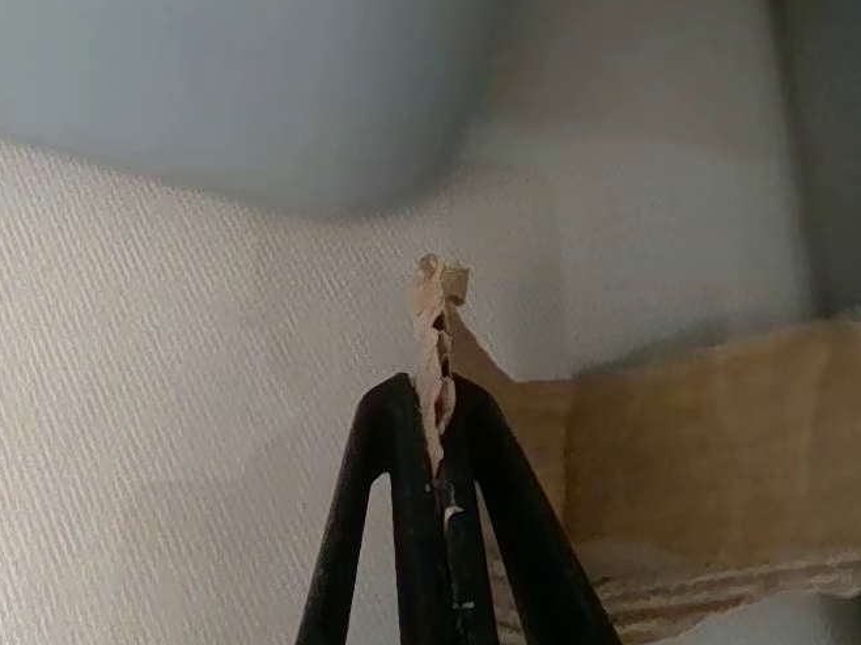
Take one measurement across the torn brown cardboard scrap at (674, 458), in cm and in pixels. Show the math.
Physical size ≈ 5.0 cm
Edges: (655, 640), (686, 353)
Apparent size = √((686 - 655)² + (640 - 353)²) = 289 px
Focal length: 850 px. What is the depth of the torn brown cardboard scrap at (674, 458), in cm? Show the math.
Distance from the camera = focal length · physical size / apparent size = 850 · 5.0 / 289 = 14.7 cm
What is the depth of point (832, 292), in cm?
16.3
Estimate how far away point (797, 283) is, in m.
0.173
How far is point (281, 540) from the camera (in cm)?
14.5
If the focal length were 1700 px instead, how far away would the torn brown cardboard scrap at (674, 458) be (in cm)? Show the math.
Distance from the camera = focal length · physical size / apparent size = 1700 · 5.0 / 289 = 29.4 cm
